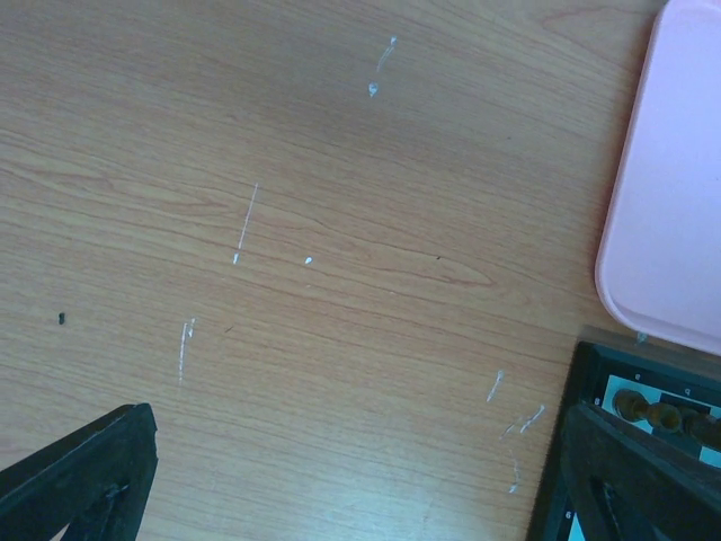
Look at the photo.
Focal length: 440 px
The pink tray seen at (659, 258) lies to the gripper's right.
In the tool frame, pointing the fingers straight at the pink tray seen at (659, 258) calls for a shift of 18.3 cm to the right and 3.2 cm down.
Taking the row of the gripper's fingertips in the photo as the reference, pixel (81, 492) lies below it.
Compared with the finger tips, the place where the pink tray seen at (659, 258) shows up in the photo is higher.
